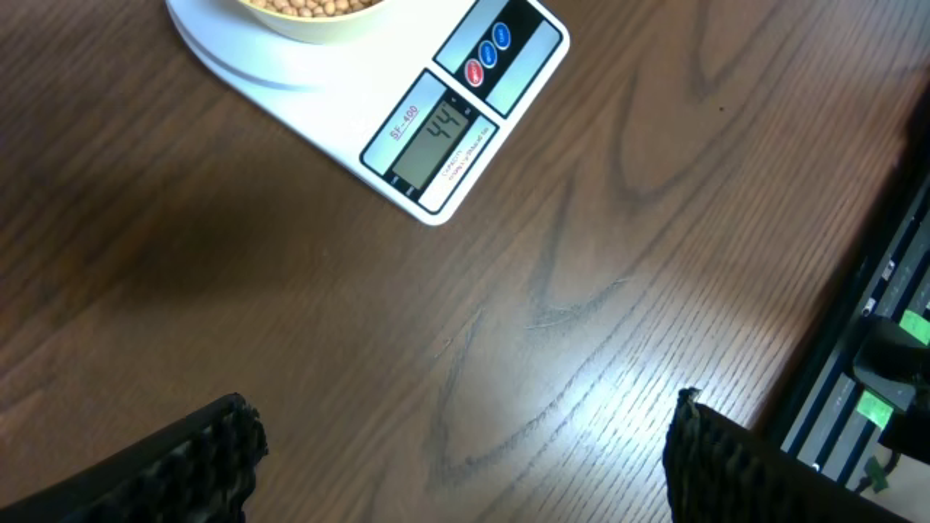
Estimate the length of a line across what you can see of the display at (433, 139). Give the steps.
Real size ~ 5.0 cm
Edge pixels: (405, 179), (455, 111)
Size in pixels = sqrt((455 - 405)**2 + (179 - 111)**2) = 84 px
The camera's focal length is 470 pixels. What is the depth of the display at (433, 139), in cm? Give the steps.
Depth = focal length * real size / size in pixels = 470 * 5.0 / 84 = 28.0 cm
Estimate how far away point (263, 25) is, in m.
0.246
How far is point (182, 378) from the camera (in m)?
0.268
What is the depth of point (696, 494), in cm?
9.0
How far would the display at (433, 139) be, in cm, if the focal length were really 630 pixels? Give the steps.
Depth = focal length * real size / size in pixels = 630 * 5.0 / 84 = 37.5 cm
